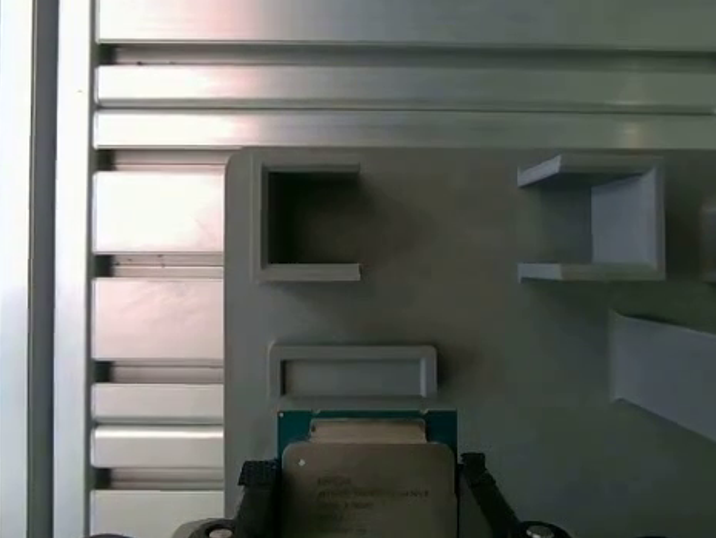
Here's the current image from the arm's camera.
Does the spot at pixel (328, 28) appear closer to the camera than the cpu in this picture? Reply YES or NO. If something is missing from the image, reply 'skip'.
NO
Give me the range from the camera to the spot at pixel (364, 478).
Relative to the camera, the spot at pixel (364, 478) sits at a depth of 15.0 centimeters.
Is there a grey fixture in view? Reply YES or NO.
YES
